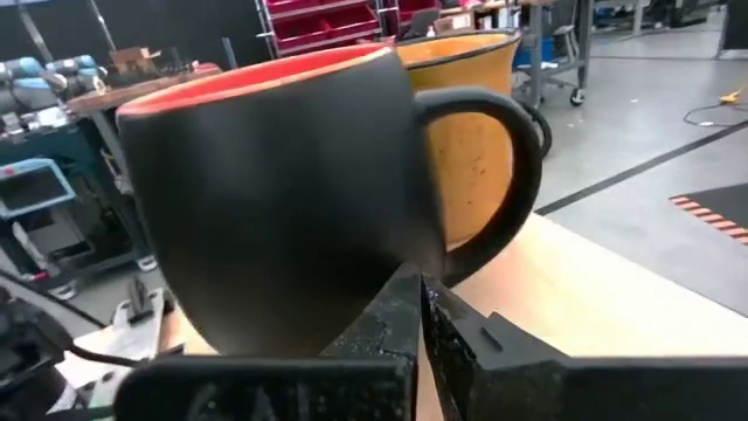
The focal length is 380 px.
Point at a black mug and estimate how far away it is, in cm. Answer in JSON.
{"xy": [276, 147], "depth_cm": 9.3}
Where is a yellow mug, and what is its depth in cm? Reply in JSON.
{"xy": [465, 59], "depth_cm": 16.1}
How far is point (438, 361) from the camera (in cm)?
8.1
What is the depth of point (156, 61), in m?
2.495
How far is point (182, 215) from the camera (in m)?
0.099
